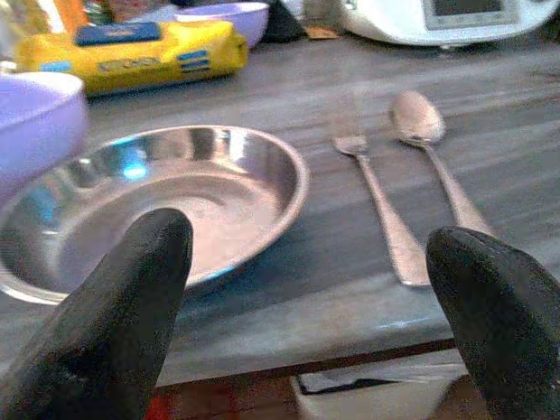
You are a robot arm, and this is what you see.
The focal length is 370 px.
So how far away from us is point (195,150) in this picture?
10.5 inches.

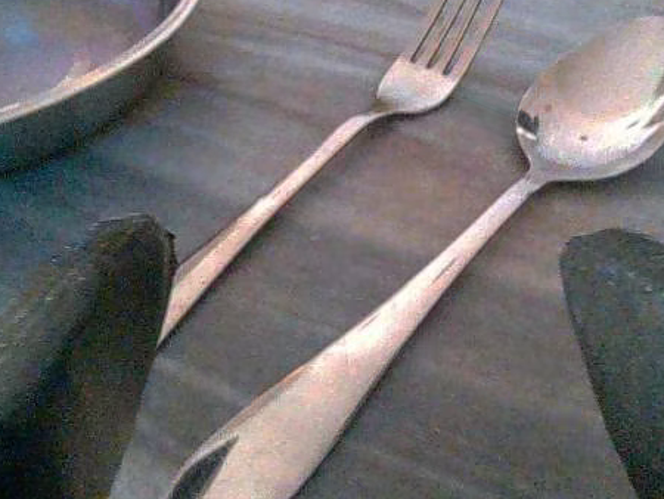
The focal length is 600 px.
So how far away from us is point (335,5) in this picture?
9.3 inches.

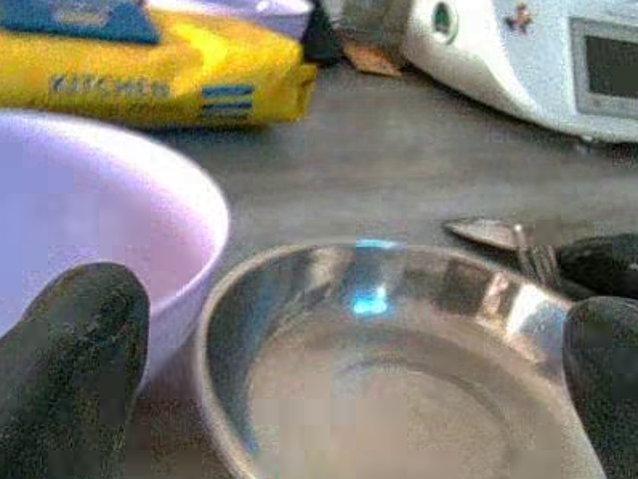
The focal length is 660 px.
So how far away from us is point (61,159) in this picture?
9.6 inches.

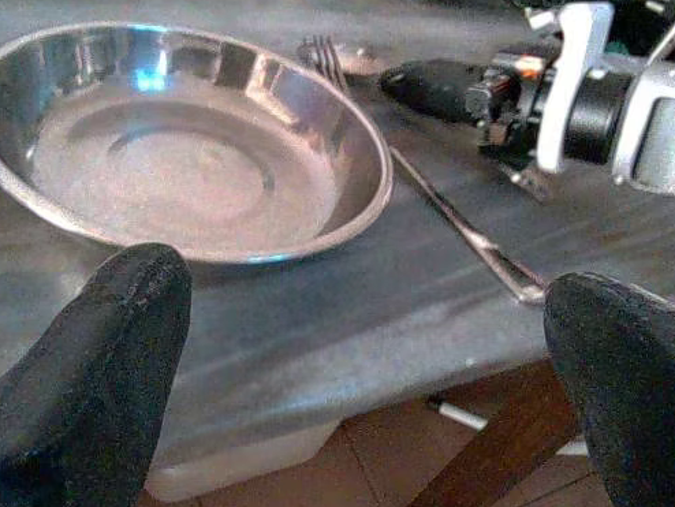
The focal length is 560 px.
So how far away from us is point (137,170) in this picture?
9.2 inches.

